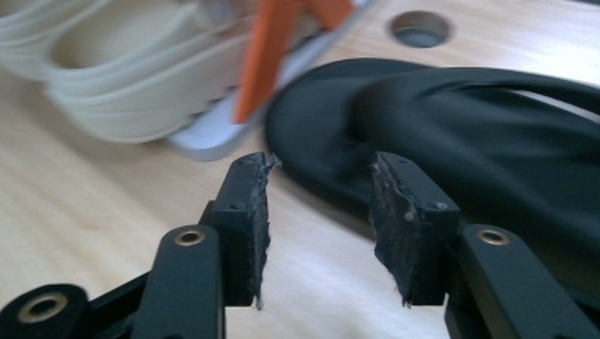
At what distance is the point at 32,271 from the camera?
188mm

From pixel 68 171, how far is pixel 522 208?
0.255m

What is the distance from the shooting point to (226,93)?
23.1cm

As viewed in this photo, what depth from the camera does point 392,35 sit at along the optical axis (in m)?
0.275

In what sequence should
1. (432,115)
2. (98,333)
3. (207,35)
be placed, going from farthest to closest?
(207,35) > (432,115) > (98,333)

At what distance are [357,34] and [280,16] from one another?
0.323 ft

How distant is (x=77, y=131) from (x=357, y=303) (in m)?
0.223

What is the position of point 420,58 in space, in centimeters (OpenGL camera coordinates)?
(8.8, 8.2, -25.5)

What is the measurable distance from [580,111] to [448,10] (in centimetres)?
14.8

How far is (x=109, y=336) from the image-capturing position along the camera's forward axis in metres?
0.060

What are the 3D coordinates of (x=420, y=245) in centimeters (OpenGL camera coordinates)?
(2.6, -1.6, -7.6)

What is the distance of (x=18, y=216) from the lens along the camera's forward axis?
20.9cm

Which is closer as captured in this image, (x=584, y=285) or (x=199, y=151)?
(x=584, y=285)

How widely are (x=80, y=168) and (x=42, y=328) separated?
208 millimetres

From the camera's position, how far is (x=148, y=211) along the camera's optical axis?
0.203 m

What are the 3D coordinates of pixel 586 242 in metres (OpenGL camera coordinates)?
(0.100, -0.026, -0.124)

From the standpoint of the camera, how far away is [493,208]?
0.135m

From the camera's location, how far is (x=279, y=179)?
206mm

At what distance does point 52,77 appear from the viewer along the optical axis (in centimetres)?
18.2

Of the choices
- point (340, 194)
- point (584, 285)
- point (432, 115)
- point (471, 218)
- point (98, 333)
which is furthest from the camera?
point (340, 194)

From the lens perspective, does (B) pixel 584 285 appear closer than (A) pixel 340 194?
Yes

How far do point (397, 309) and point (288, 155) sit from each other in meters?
0.093

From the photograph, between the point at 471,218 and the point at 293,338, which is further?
the point at 293,338
